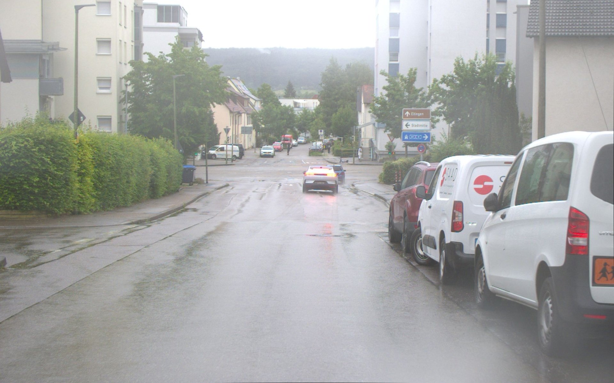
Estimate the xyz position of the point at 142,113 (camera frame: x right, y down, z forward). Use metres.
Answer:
(-11.48, -5.19, 77.41)

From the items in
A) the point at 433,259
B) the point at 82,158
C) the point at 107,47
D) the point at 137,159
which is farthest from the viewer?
the point at 107,47

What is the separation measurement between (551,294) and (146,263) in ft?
31.1

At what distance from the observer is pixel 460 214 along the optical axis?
47.6 ft

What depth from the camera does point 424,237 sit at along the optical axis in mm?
17759

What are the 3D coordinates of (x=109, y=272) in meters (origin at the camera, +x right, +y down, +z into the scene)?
(-2.90, 1.24, 16.23)

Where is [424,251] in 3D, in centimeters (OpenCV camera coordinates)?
(194, 103, 1779)

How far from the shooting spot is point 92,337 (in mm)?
10131

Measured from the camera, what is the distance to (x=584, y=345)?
870cm

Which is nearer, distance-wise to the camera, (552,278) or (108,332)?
(552,278)

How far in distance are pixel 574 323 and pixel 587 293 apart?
260 mm

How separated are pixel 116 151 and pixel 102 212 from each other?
2847 mm

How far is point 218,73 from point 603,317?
226 feet

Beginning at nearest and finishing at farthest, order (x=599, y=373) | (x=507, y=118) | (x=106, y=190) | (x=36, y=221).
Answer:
(x=599, y=373) < (x=36, y=221) < (x=106, y=190) < (x=507, y=118)

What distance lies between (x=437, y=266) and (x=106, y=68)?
215ft

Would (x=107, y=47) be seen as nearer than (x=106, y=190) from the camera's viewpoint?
No

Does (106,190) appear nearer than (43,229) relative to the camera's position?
No

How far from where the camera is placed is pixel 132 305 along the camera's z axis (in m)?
12.6

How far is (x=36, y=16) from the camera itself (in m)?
74.9

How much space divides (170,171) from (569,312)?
39496 mm

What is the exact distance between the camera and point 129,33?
3098 inches

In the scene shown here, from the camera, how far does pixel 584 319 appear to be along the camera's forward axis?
847 cm

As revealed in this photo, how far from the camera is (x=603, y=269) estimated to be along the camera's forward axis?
8502 mm
